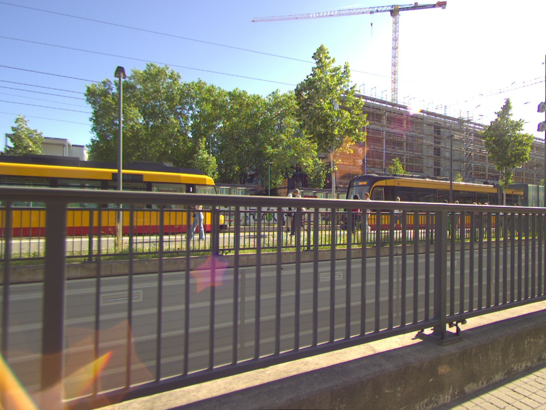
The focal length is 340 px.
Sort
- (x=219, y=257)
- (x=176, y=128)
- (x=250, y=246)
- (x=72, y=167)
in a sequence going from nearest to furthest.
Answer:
(x=219, y=257) < (x=250, y=246) < (x=72, y=167) < (x=176, y=128)

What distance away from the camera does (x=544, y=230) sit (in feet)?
10.9

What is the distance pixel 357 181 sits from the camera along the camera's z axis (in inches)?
762

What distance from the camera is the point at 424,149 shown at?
65.0 metres

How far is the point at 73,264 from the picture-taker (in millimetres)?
6380

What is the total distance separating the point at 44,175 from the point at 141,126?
43.1 m

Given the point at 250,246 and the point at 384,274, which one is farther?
the point at 384,274

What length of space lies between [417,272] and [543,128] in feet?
45.1

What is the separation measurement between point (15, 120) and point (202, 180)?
38.0 ft

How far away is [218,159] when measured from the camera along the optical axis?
137 feet

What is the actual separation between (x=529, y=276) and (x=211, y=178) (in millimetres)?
15443

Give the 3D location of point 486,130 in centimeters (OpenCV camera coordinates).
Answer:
(1045, -351, 1584)

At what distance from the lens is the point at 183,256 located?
736cm

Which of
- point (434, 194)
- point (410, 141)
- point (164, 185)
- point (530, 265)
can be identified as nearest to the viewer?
point (530, 265)

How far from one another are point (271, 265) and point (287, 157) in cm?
3402

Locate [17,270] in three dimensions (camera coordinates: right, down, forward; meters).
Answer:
(-4.29, 1.07, 5.97)

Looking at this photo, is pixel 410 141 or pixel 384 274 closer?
pixel 384 274

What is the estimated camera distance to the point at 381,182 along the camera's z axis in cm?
1851

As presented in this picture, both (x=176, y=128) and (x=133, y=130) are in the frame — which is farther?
(x=133, y=130)

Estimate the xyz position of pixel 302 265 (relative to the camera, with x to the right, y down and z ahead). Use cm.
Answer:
(75, 148, 848)

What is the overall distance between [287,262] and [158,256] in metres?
2.97

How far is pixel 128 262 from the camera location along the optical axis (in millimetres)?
6715

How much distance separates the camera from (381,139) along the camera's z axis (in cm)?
6021
